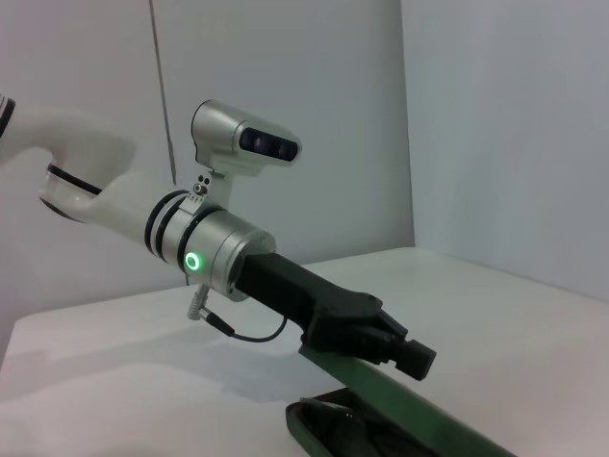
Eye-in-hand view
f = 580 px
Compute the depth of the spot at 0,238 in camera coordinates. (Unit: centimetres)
approximately 75.9 cm
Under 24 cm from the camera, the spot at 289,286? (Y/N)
N
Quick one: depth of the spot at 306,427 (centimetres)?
approximately 42.2 cm
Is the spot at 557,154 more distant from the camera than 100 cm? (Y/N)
N
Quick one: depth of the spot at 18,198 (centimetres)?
approximately 76.0 cm
